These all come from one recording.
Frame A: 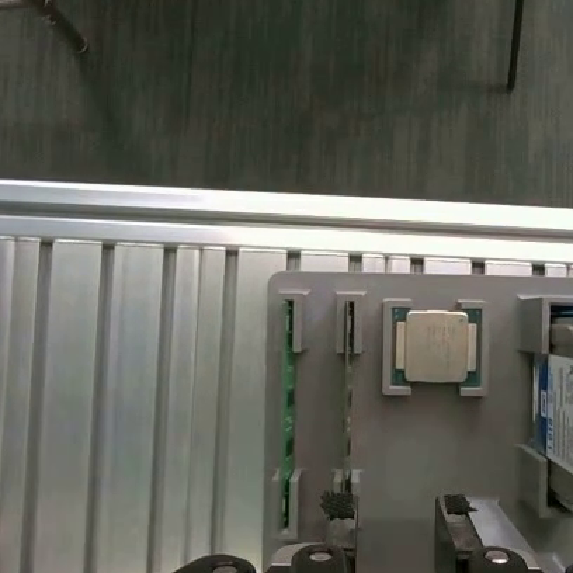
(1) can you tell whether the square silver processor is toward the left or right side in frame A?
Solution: right
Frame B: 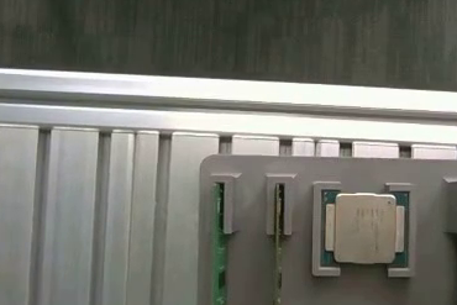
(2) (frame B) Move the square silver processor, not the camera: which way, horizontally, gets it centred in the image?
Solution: left
